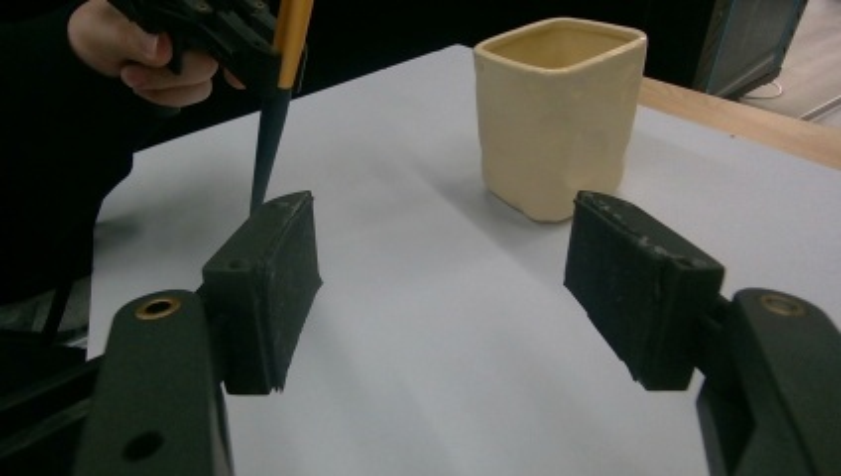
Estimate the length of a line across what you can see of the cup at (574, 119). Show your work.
Actual size ≈ 9.7 cm
Edges: (479, 119), (633, 119)
Apparent size = 633 − 479 = 154 px
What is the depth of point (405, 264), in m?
0.293
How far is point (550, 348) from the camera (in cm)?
22.9
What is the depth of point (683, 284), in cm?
7.5
